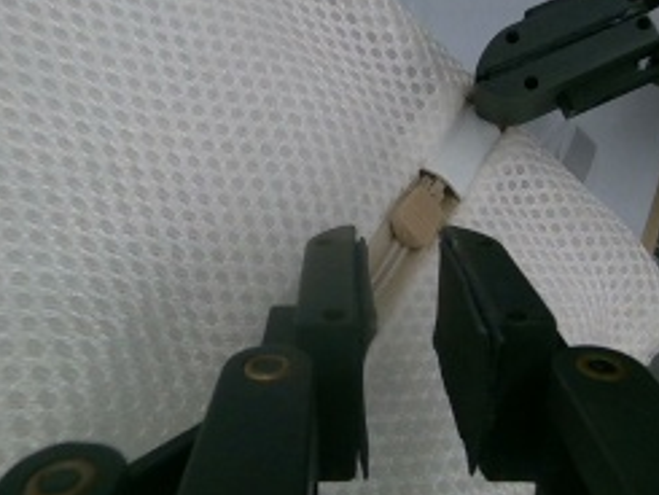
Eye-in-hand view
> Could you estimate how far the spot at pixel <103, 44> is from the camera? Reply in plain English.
The estimated depth of the spot at pixel <103, 44> from the camera is 11.2 centimetres.
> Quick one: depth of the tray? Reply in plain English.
No tray in view, so I can't say.
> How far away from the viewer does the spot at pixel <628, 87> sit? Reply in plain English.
From the lens, the spot at pixel <628, 87> is about 13.7 centimetres away.
